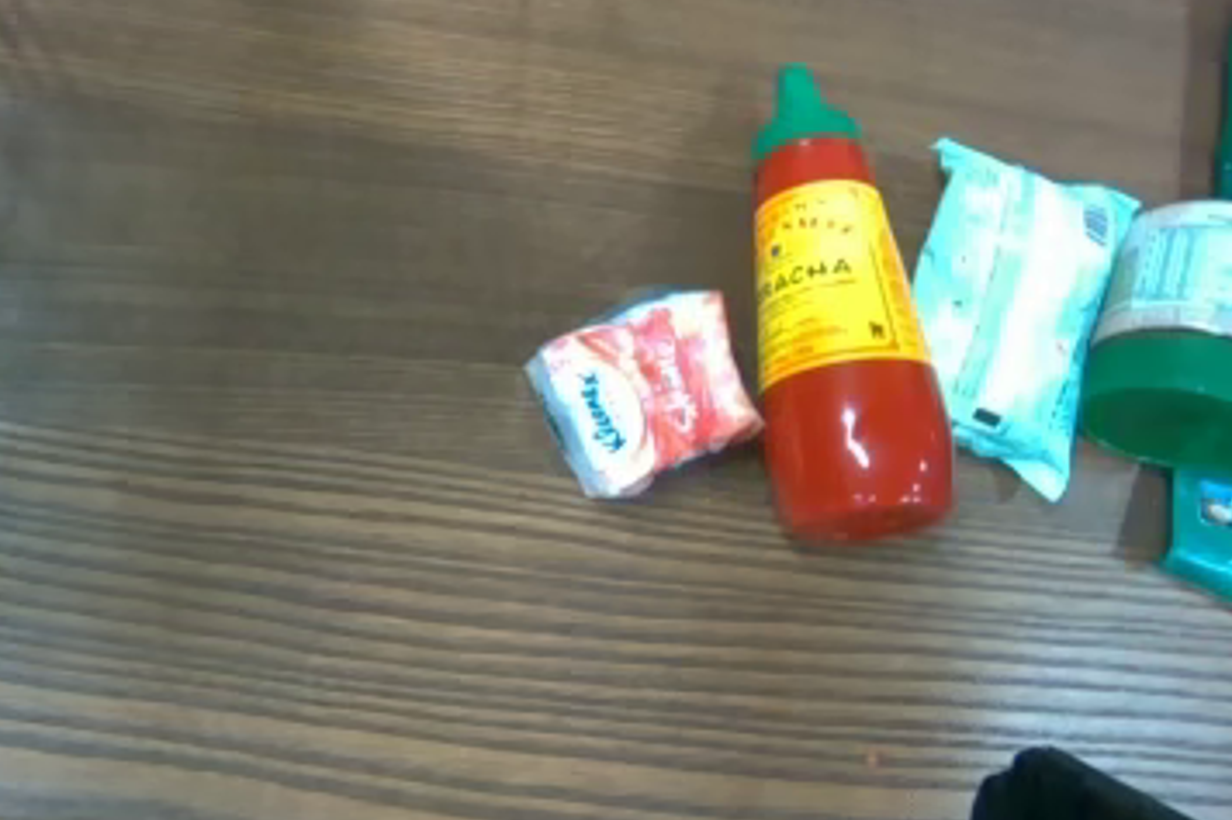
[request] If the image were rotated 180 degrees, which side would the package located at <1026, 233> be on, left or right? Format: JSON
[reply] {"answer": "left"}
[request] If the picture loses rows of pixels from its bottom, does the bottle located at <849, 378> outlast the package? Format: JSON
[reply] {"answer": "no"}
[request] If this photo were turned upside down, which would then appear lower in it: the package or the bottle located at <849, 378>? Format: JSON
[reply] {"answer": "the package"}
